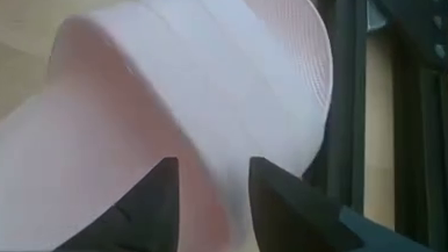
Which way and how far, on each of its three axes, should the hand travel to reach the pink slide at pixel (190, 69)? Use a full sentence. The displacement from the fingertips to the pink slide at pixel (190, 69) in the end-effector frame is 0.2 inches left, 1.0 inches up and 1.1 inches forward.
